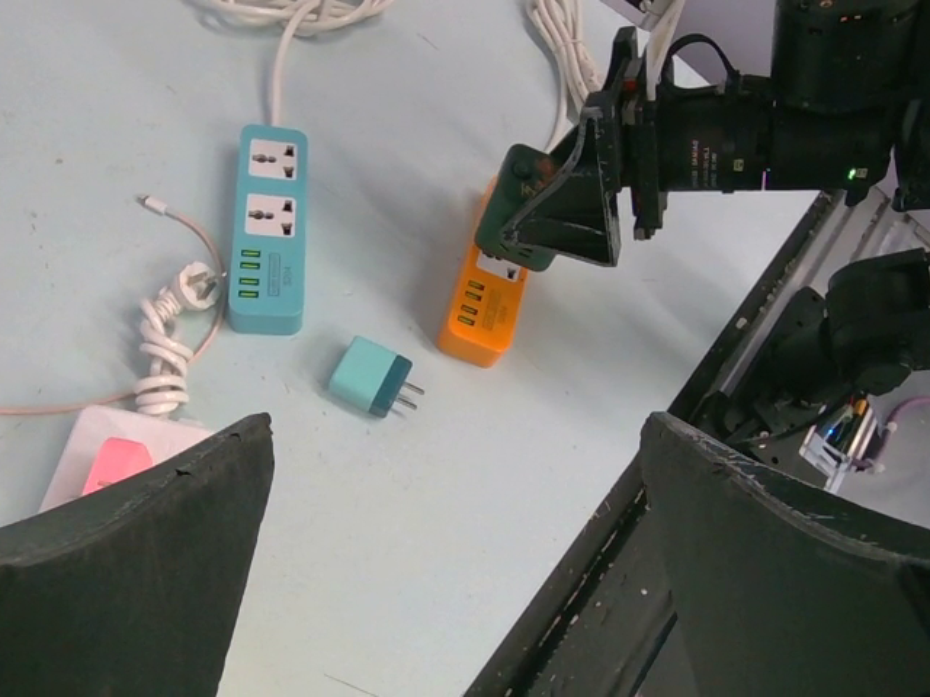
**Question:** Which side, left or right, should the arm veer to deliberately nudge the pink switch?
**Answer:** left

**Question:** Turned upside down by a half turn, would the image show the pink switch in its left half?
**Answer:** no

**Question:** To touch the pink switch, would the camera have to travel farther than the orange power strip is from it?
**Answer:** no

